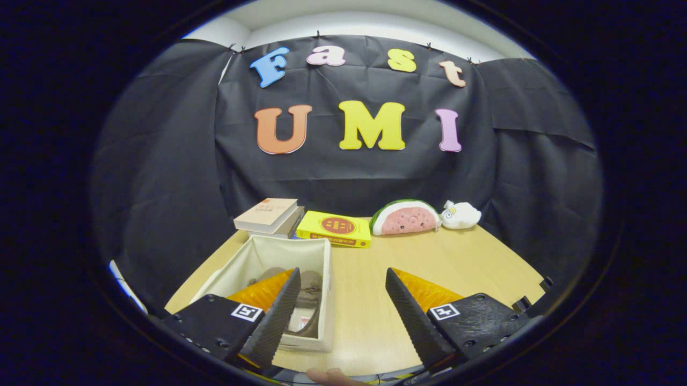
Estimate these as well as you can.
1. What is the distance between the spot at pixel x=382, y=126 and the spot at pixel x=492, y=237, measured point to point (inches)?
34 in
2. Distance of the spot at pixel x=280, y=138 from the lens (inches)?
34 in
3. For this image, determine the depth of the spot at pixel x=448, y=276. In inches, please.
15 in
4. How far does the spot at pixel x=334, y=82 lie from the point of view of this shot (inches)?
31 in
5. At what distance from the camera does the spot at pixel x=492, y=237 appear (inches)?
22 in
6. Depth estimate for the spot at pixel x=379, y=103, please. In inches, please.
33 in
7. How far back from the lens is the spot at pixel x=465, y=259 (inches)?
18 in
